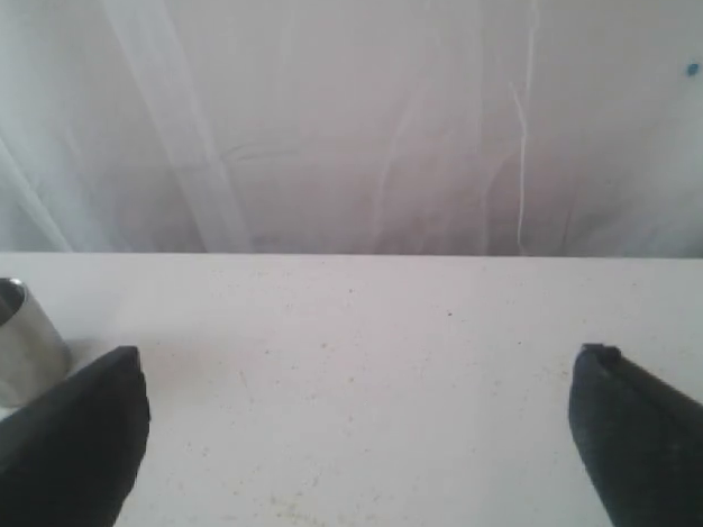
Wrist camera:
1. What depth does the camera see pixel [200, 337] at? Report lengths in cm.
About 50.3 cm.
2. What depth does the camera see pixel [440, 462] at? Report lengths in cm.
About 38.7 cm.
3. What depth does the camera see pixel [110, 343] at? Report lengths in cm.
About 51.0 cm.
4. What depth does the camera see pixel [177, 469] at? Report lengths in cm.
About 40.6 cm.
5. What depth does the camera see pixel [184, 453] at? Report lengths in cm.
About 41.5 cm.
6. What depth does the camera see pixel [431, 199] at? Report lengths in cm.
About 60.2 cm.
